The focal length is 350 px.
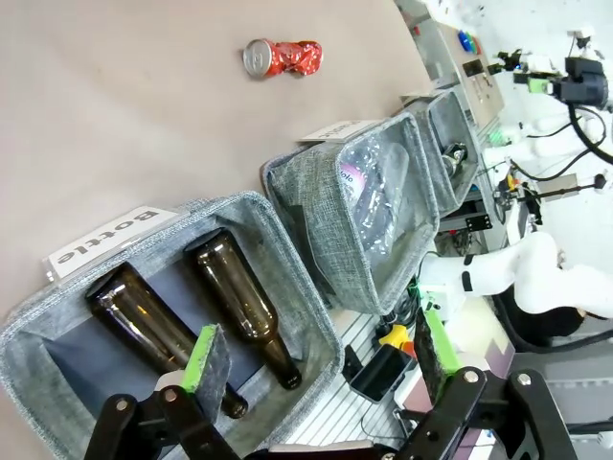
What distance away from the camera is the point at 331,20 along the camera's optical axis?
23.31 inches

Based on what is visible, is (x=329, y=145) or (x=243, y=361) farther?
(x=329, y=145)

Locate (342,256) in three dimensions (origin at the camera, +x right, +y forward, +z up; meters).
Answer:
(0.041, 0.399, -0.025)

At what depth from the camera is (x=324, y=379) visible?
35.5cm

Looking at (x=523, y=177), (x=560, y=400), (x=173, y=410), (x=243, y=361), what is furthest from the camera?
(x=560, y=400)

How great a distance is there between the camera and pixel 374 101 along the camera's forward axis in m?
0.656

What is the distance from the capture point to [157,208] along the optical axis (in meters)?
0.331

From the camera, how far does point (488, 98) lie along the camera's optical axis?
183.8 centimetres

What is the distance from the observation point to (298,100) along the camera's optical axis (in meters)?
0.499

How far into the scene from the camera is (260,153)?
0.434 metres

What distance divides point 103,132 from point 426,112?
1.839 feet

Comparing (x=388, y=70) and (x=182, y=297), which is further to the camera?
(x=388, y=70)

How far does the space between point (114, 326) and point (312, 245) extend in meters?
0.238

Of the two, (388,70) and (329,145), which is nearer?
(329,145)

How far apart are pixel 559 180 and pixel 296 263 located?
2.516 meters

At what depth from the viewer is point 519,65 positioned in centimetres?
140.6

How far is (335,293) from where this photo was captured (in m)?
0.451

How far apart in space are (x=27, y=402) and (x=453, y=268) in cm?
91.5

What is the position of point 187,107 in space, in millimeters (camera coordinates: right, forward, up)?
(-136, 364, 146)

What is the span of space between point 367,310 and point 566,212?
316.2 centimetres

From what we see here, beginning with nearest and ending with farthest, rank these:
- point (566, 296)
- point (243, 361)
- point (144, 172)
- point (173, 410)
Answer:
point (173, 410)
point (144, 172)
point (243, 361)
point (566, 296)

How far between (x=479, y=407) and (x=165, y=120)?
0.374m

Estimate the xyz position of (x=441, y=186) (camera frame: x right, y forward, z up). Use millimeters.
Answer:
(274, 668, 99)
